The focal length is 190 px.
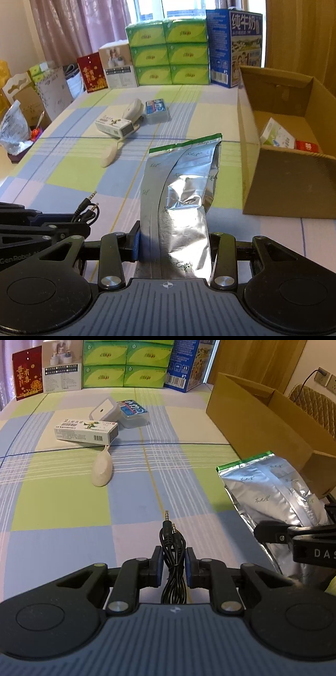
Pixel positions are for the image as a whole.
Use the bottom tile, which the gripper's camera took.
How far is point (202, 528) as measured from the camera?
0.254m

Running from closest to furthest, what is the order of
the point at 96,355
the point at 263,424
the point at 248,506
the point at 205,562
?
the point at 205,562 < the point at 248,506 < the point at 263,424 < the point at 96,355

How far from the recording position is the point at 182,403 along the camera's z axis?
499mm

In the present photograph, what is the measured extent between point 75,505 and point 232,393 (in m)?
0.379

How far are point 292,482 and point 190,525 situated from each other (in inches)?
5.50

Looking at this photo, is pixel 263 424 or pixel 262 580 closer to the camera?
pixel 262 580

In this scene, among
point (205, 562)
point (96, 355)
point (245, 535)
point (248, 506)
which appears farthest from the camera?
point (96, 355)

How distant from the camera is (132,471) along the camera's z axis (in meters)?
0.299

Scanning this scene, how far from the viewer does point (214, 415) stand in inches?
17.57

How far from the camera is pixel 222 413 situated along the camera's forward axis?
0.405m

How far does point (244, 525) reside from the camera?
0.270 metres

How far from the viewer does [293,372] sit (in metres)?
0.675

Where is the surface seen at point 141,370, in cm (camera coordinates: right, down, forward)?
(-8.6, -41.9, 47.5)

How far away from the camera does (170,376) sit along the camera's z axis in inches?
20.76

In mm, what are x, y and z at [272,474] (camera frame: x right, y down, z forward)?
(113, -36, 185)

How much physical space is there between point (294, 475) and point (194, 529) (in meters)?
0.143

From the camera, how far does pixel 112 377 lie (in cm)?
47.5

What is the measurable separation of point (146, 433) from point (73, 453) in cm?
15.2

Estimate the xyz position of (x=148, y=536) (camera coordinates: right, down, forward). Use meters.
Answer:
(-0.024, 0.035, 0.234)

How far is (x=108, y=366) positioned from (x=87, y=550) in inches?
20.77

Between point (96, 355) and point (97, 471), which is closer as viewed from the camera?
point (97, 471)

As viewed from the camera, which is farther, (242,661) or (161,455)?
(161,455)

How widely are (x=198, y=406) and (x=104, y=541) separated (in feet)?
1.521
